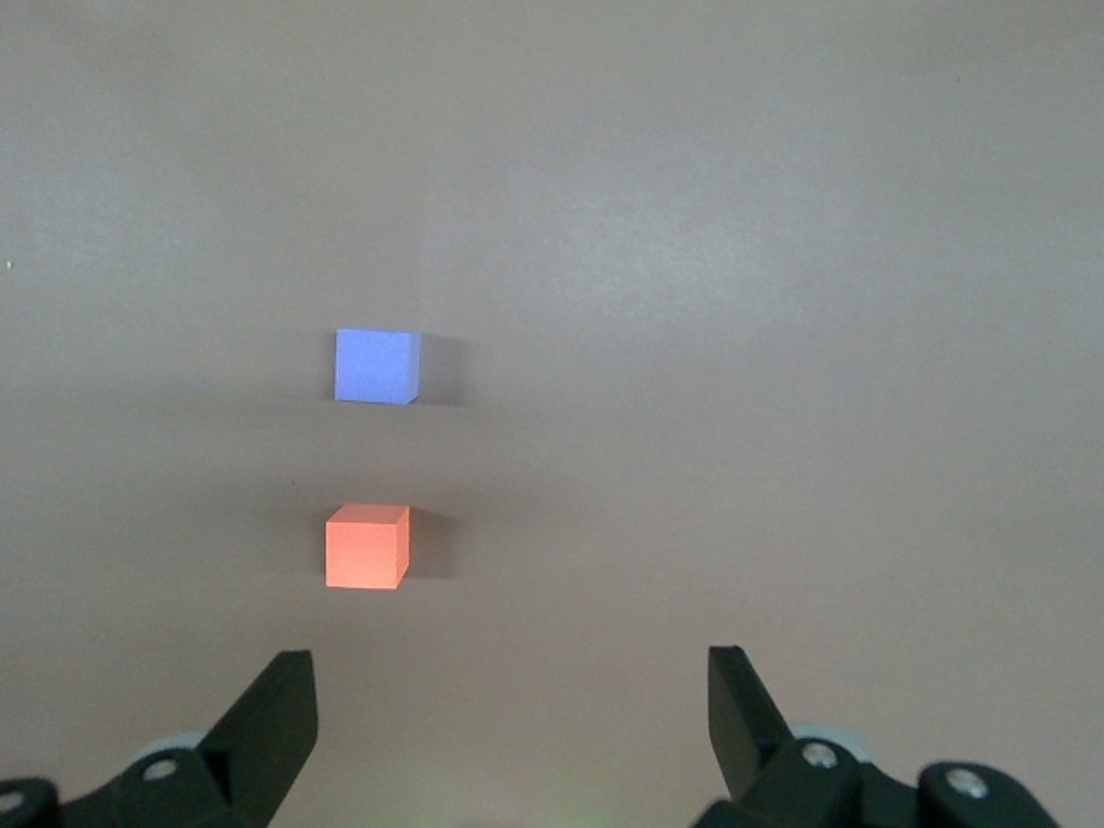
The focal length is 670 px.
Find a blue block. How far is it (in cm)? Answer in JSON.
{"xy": [376, 361], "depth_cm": 55.9}
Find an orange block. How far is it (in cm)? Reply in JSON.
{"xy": [366, 533], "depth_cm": 58.4}
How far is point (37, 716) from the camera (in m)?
0.665
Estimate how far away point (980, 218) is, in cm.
60.6
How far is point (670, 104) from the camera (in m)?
0.585
